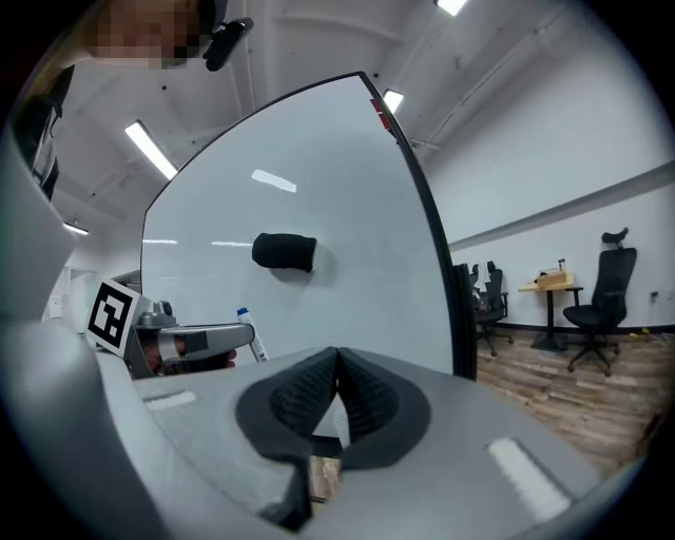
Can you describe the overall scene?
A grey gripper with black, textured fingers points toward a large whiteboard that has a black object on it. At the left, a hand is near another grey device with a black-and-white square marker, and a blue and white pen is next to it. Behind, on the right, there are black office chairs and a small table on a wood-look floor.

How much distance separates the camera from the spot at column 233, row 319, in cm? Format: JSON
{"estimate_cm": 30.2}

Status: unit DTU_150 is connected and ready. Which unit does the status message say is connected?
The connected unit is DTU_150.

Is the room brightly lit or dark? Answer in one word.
Bright

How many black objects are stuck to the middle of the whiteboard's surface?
Just one

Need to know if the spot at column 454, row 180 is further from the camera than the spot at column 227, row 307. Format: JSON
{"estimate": true}

